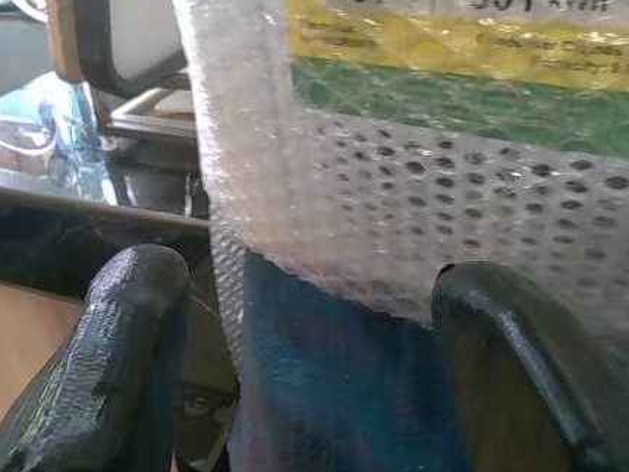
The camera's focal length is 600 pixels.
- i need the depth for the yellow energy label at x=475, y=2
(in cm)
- ~11.0 cm
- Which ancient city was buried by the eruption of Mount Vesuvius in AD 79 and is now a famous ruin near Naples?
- Pompeii
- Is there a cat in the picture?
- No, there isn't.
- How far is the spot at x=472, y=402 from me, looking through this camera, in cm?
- ~9.1 cm
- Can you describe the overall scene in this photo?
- Two dark gripper fingers reach in from the bottom, on either side of something dark blue. Behind them is a pale object covered in bubble wrap, with a yellow and green printed label. A dark, shiny countertop with some clutter is visible on the left.
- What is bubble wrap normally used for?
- Protecting items from damage.
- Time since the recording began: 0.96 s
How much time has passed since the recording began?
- 0.96 seconds have passed since the recording began.
